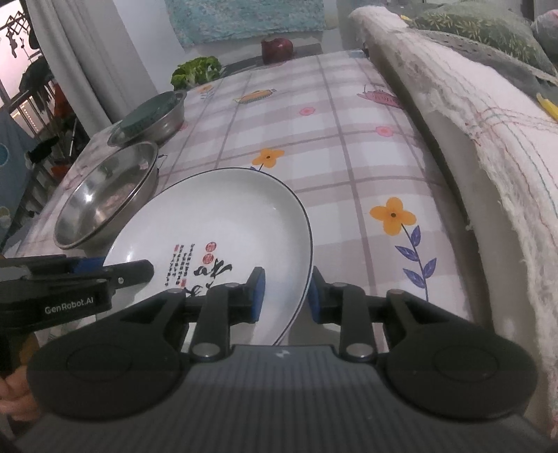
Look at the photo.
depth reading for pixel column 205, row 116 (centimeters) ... 41.0
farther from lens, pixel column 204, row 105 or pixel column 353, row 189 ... pixel column 204, row 105
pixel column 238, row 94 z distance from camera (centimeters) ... 43.8
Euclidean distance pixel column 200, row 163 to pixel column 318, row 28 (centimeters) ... 195.1
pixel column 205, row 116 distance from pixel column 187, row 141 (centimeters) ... 7.6
